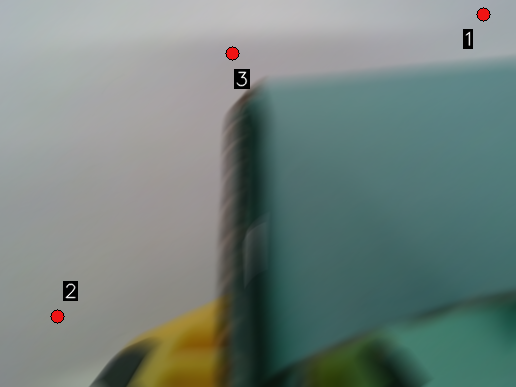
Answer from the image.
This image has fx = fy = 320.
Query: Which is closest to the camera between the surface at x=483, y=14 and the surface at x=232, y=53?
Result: surface at x=232, y=53
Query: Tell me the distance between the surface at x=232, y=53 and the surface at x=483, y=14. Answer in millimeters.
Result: 231
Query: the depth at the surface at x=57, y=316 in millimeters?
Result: 124
